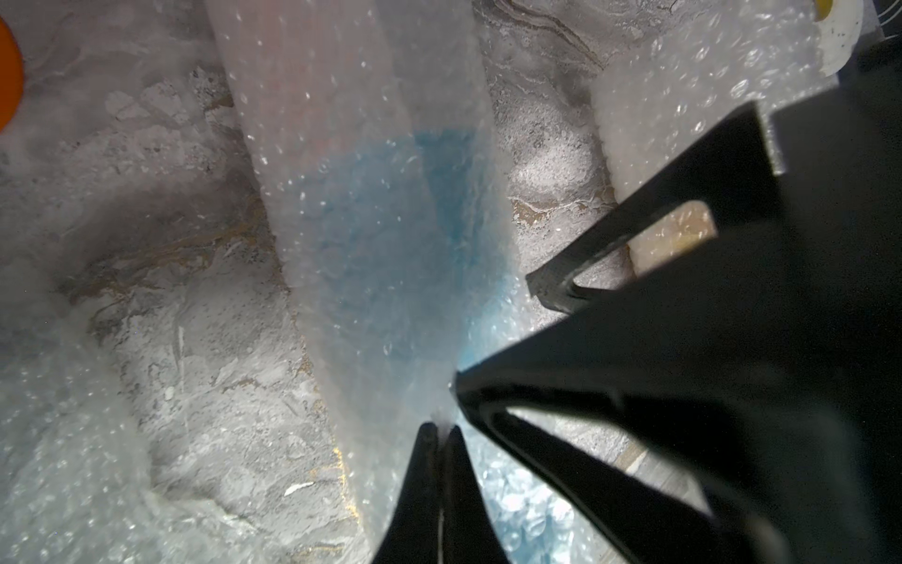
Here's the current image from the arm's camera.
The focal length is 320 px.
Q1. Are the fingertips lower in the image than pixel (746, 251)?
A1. yes

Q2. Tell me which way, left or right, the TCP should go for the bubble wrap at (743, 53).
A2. right

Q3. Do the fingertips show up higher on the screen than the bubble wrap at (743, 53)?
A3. no

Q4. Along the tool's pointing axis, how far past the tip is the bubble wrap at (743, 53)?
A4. approximately 9.3 centimetres

